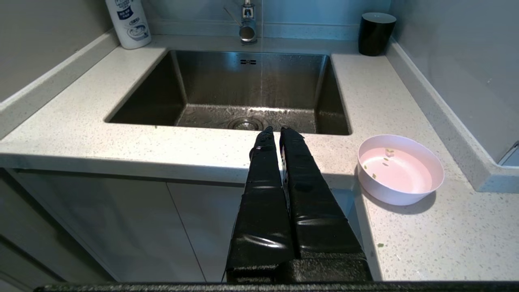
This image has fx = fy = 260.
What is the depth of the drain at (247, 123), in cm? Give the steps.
True span ≈ 10.9 cm
Opposite edges: (229, 122), (262, 124)
Span in pixels = √((262 - 229)² + (124 - 122)²) = 33 px
Depth = focal length × true span / span in pixels = 260 × 10.9 / 33 = 85.9 cm
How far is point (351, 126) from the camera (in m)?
0.520
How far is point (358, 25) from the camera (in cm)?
82.2
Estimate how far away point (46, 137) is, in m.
0.493
